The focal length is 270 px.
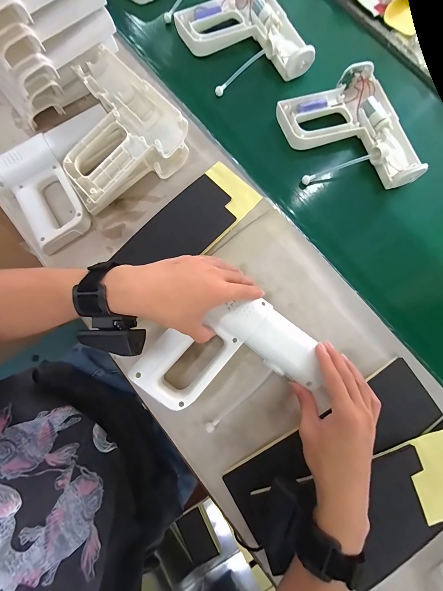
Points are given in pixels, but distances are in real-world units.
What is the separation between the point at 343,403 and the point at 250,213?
0.30 m

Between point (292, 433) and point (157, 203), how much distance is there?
39.3 centimetres

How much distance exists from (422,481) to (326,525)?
0.563 ft

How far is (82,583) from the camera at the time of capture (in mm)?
255

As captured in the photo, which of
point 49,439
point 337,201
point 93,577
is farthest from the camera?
point 337,201

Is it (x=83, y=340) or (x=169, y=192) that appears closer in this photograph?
(x=83, y=340)

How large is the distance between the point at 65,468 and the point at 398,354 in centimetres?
45.2

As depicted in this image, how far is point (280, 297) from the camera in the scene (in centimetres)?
40.3

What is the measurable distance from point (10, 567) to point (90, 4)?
2.123 ft

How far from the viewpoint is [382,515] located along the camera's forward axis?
34.5cm

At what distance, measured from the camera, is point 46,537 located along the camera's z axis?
0.830 feet

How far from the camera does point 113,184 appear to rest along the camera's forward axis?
1.273ft

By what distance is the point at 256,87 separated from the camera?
0.51m

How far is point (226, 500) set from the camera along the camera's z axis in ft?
1.17

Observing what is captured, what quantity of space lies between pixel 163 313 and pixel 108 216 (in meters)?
0.25

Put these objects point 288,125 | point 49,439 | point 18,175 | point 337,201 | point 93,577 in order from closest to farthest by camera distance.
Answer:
point 93,577 → point 49,439 → point 18,175 → point 288,125 → point 337,201

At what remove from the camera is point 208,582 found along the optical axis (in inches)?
36.47

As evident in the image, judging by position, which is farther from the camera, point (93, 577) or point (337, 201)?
point (337, 201)

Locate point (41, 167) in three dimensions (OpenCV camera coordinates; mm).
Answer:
(-279, -198, 415)

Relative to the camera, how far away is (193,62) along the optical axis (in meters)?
0.52

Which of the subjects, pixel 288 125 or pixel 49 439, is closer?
pixel 49 439

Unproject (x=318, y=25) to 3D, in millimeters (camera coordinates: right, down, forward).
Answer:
(225, -623, 619)

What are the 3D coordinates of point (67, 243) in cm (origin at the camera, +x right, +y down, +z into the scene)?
(-23.7, -8.0, 41.5)
